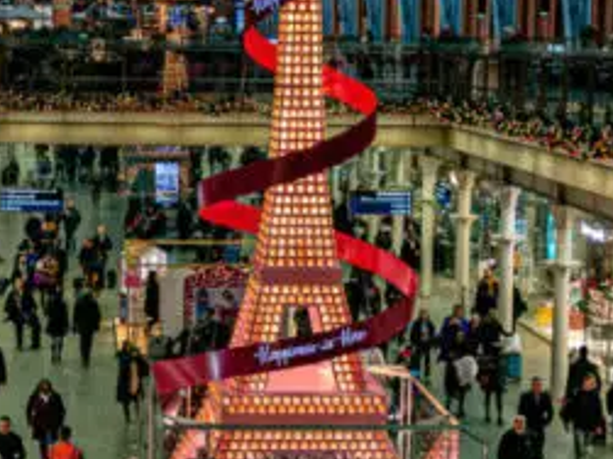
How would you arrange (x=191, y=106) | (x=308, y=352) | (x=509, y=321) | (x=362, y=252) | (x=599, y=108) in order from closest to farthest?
1. (x=308, y=352)
2. (x=362, y=252)
3. (x=599, y=108)
4. (x=509, y=321)
5. (x=191, y=106)

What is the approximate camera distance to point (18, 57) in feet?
144

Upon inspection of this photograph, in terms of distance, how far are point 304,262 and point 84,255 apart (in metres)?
15.7

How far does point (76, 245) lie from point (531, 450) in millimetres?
25361

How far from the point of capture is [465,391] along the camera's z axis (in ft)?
79.3

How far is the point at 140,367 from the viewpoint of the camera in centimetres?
2195

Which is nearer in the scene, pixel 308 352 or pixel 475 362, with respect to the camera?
pixel 308 352

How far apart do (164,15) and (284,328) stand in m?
43.2

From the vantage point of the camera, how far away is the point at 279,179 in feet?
58.7

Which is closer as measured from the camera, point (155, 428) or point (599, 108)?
point (155, 428)

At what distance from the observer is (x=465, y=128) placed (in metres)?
33.4

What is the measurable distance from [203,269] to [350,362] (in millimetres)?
7859

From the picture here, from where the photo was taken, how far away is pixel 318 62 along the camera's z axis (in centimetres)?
1846

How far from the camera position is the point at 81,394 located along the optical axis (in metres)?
25.0

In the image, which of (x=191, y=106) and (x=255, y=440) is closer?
(x=255, y=440)

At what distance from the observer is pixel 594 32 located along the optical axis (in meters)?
32.2

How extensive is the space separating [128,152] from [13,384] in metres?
25.4

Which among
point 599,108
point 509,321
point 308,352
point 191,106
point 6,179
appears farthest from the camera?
point 6,179

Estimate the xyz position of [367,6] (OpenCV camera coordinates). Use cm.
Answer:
(250, -914, 6420)

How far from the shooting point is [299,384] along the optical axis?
18.9 meters

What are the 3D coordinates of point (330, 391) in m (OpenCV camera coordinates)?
(0.27, 1.86, 18.17)

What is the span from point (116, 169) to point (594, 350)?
3064 centimetres

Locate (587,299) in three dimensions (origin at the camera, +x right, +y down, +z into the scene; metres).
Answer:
(5.18, 1.27, 29.83)
